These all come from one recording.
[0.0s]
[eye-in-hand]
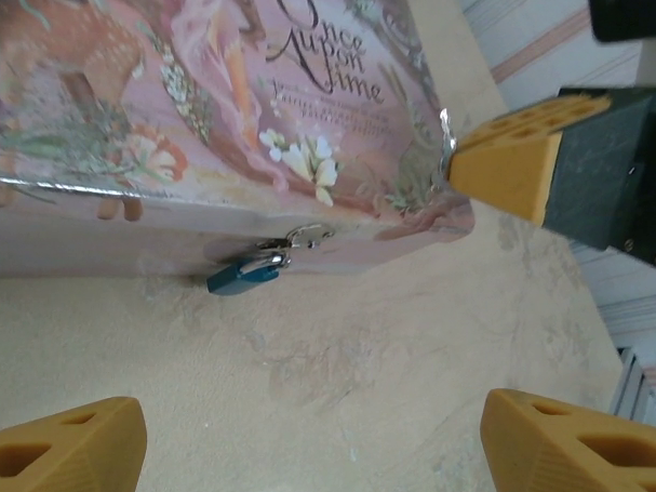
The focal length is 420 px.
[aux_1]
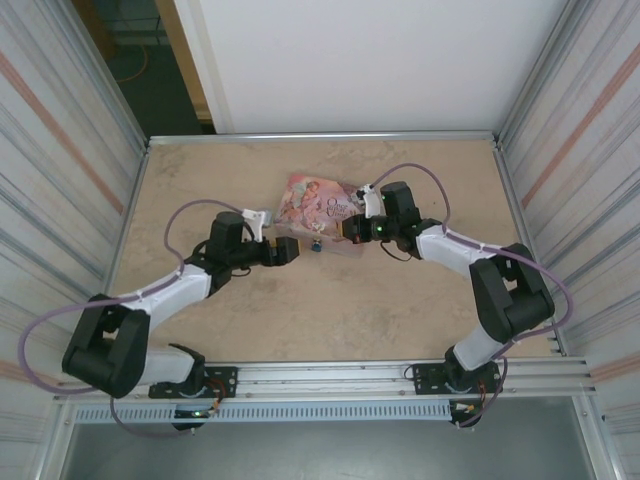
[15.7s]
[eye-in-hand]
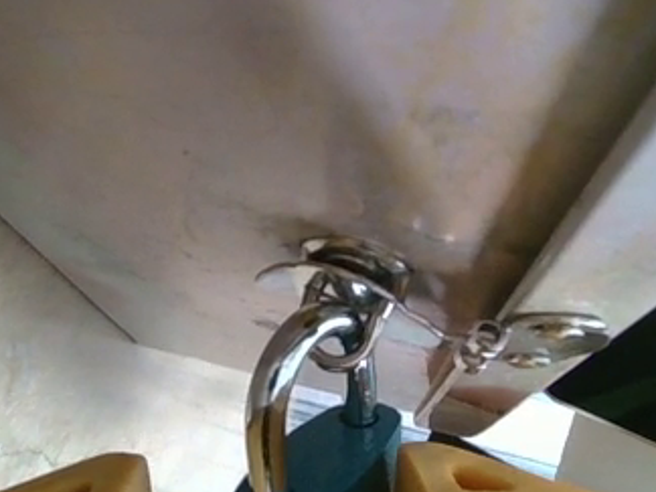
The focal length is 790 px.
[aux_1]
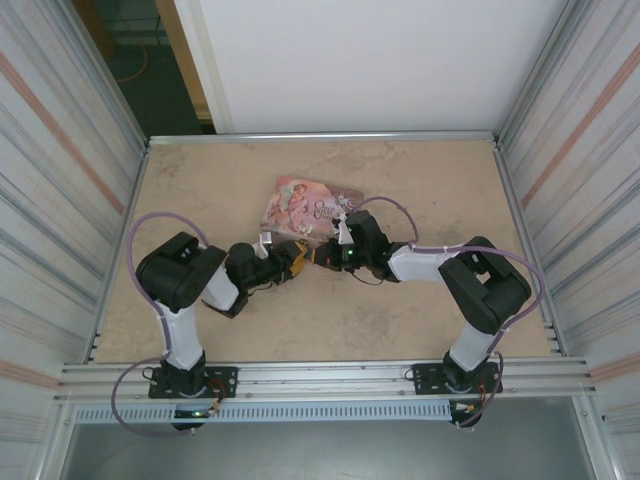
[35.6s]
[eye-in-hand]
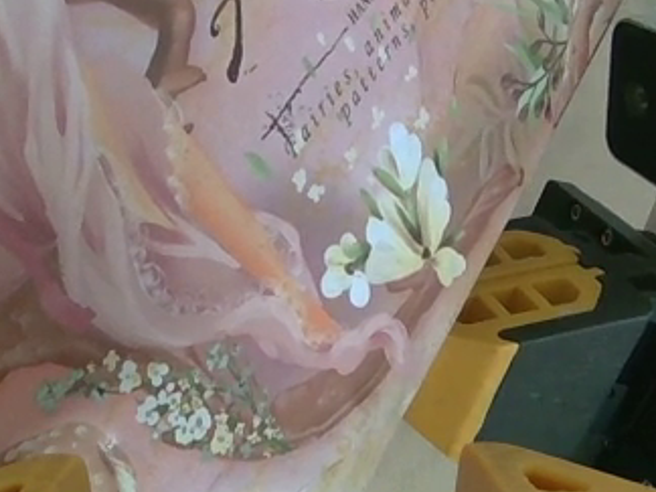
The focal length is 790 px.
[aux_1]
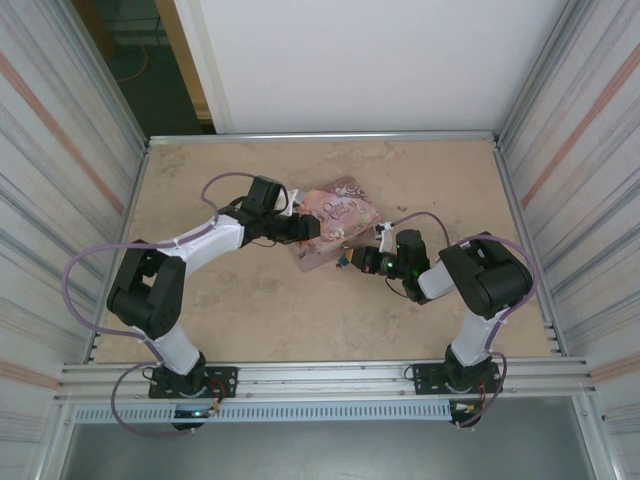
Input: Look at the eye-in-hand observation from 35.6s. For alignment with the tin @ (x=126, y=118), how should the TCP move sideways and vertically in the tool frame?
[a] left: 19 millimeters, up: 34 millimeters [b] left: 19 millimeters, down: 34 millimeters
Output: [a]
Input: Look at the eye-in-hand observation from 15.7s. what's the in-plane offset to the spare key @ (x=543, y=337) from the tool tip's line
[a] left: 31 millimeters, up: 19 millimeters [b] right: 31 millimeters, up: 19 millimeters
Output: [b]
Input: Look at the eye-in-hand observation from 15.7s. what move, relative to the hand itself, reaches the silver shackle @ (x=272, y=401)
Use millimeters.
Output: Right: 1 millimeter, up: 14 millimeters, back: 3 millimeters.
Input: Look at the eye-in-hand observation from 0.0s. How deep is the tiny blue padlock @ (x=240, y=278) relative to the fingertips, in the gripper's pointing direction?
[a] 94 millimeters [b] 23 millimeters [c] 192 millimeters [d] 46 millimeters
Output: [a]
